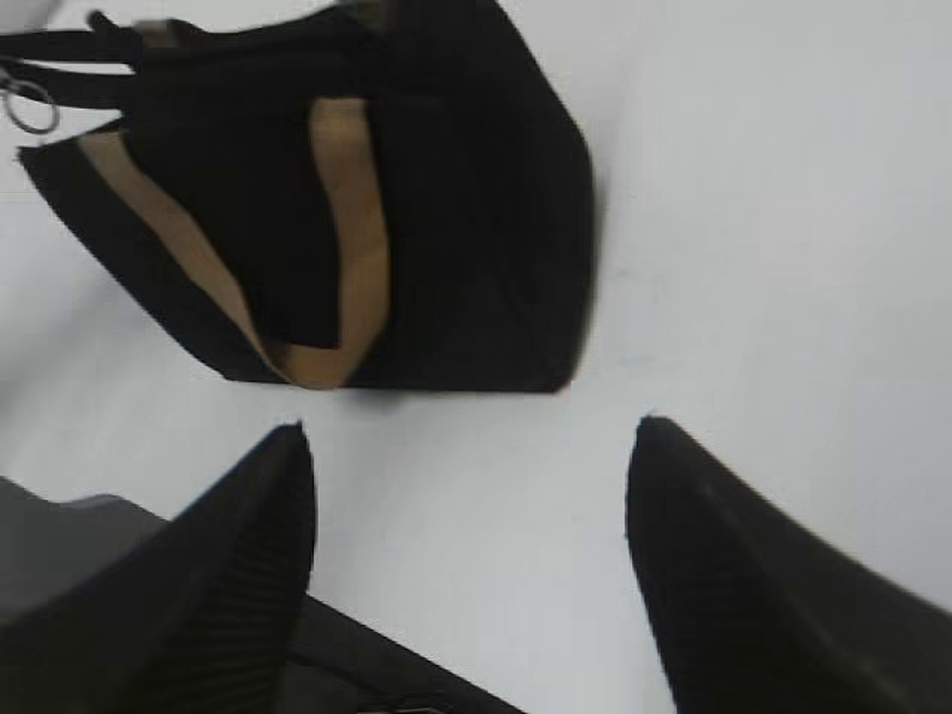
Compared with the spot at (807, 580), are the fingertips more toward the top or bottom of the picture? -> Top.
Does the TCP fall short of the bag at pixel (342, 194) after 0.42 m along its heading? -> No.
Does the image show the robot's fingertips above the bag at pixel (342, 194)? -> No.
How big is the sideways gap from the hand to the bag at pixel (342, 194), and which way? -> Left 0.052 m.
